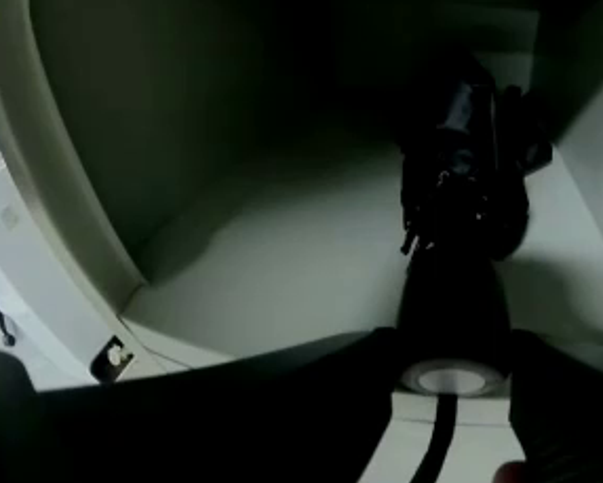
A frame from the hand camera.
Could you estimate how far the spot at pixel (517, 41) is from the camera (inches)?
11.3 in
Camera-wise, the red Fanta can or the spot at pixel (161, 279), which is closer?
I'd need a view that shows the red Fanta can, and this one doesn't.
Checking: how far is the black umbrella from my camera right now (inches)?
4.4 in
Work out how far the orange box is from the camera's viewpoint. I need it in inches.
The camera can't see the orange box from here.
